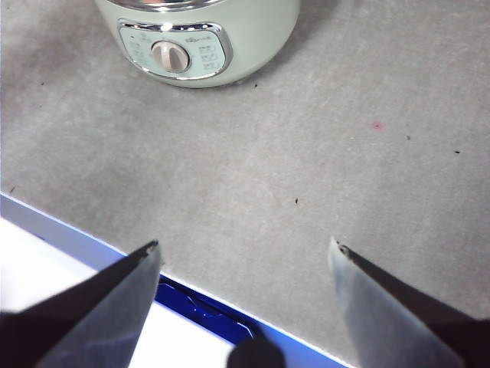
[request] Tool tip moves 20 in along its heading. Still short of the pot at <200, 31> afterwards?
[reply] no
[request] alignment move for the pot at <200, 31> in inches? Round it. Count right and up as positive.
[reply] (-2, 3)
